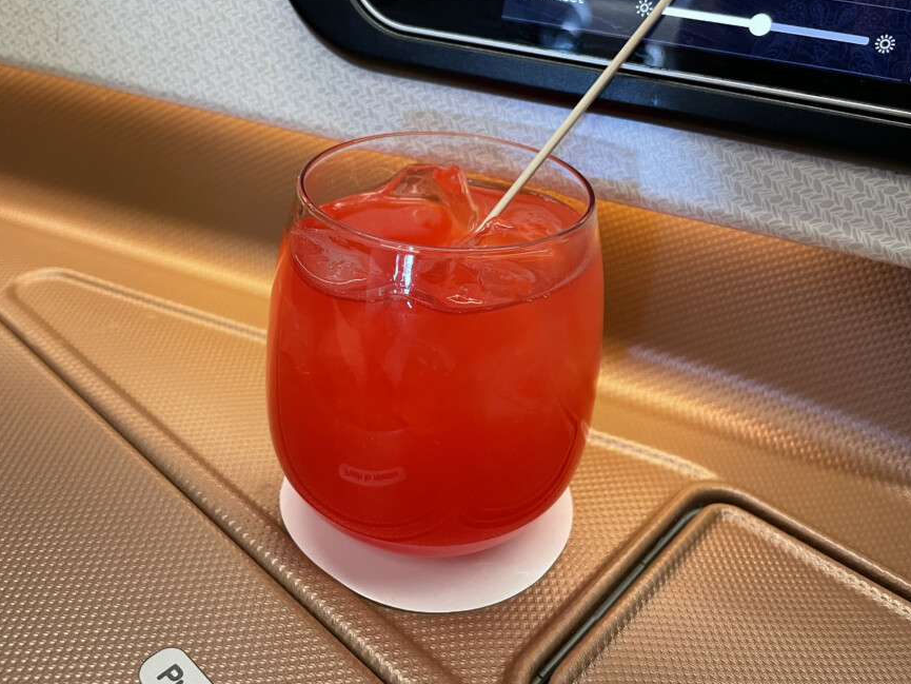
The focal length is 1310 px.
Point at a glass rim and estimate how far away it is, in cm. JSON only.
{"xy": [442, 249], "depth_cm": 29.0}
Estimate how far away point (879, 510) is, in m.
0.37
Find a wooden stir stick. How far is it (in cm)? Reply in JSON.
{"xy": [586, 100], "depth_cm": 31.5}
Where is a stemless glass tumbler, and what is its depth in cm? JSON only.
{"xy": [432, 348], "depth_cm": 29.6}
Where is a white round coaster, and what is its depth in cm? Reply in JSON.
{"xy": [430, 572], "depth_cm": 33.0}
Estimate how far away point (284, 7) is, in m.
0.40
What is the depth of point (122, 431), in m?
0.38
